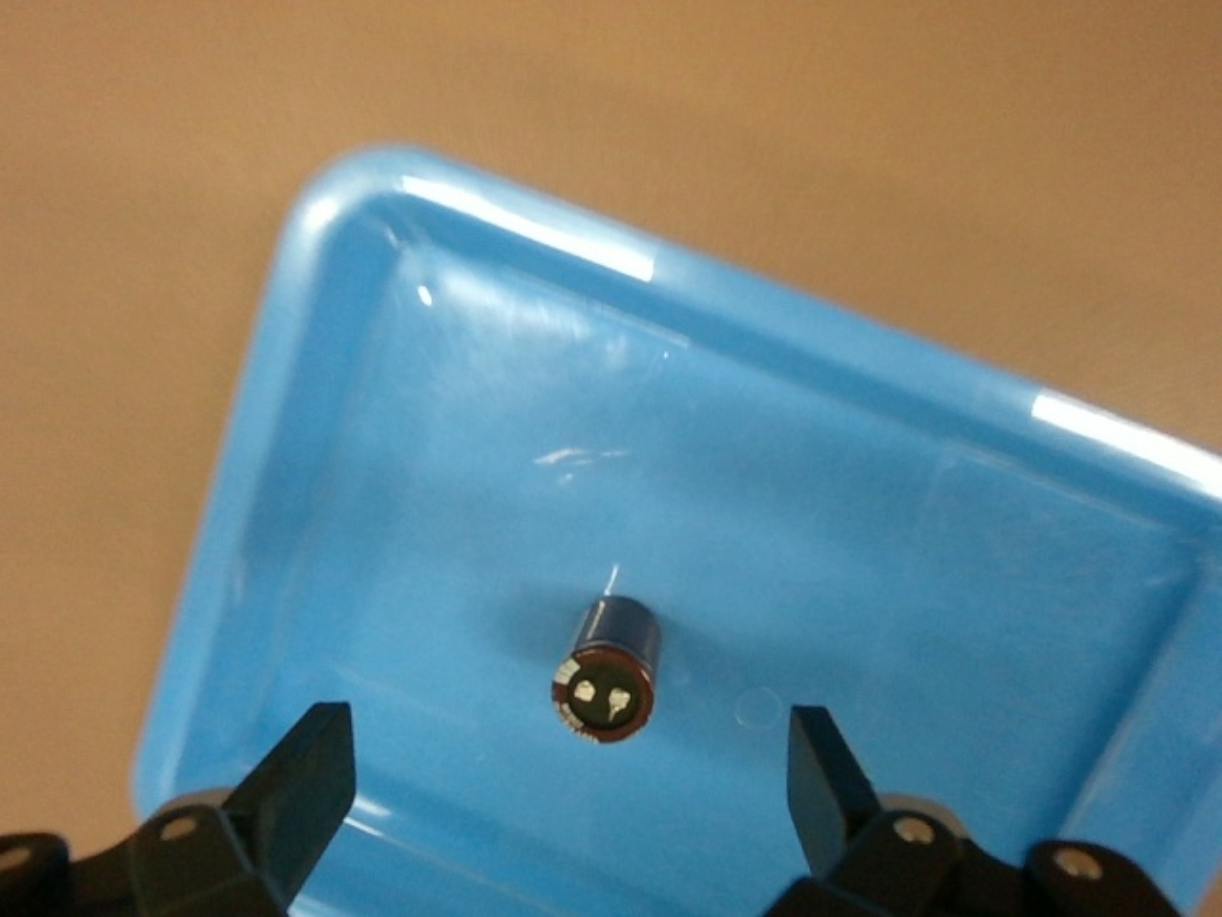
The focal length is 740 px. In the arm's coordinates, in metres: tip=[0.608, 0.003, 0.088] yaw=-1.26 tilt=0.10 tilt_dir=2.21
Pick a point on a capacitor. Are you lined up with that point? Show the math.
Capacitor: pixel (604, 679)
Going straight down, the gripper lands at: (598, 660)
Offset right in the image ≈ 0.003 m
Offset up in the image ≈ -0.005 m
Image right, in the arm's axes = (cos(yaw), sin(yaw)) = (cos(-1.26), sin(-1.26)) = (0.306, -0.952)
Image up, in the arm's axes = (-sin(yaw), cos(yaw)) = (0.952, 0.306)
Move = offset right × image right + offset up × image up = 0.003 × (0.306, -0.952) + (-0.005) × (0.952, 0.306) = (-0.004, -0.004) m
Goal = tip + move = (0.608, 0.003) + (-0.004, -0.004) = (0.604, -0.001) m
Distance to move = √((-0.004)² + (-0.004)²) = 0.006 m
Lined up (within 0.02 m)? 0.006 < 0.02, so yes
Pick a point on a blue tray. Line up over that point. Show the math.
Blue tray: pixel (516, 402)
Going straight down, the gripper lands at: (598, 660)
Offset right in the image ≈ -0.031 m
Offset up in the image ≈ 0.074 m
Image right, in the arm's axes = (cos(yaw), sin(yaw)) = (cos(-1.26), sin(-1.26)) = (0.306, -0.952)
Image up, in the arm's axes = (-sin(yaw), cos(yaw)) = (0.952, 0.306)
Move = offset right × image right + offset up × image up = -0.031 × (0.306, -0.952) + 0.074 × (0.952, 0.306) = (0.061, 0.052) m
Goal = tip + move = (0.608, 0.003) + (0.061, 0.052) = (0.669, 0.055) m
Distance to move = √(0.061² + 0.052²) = 0.080 m
Already lined up (within 0.02 m)? 0.080 ≥ 0.02, so no
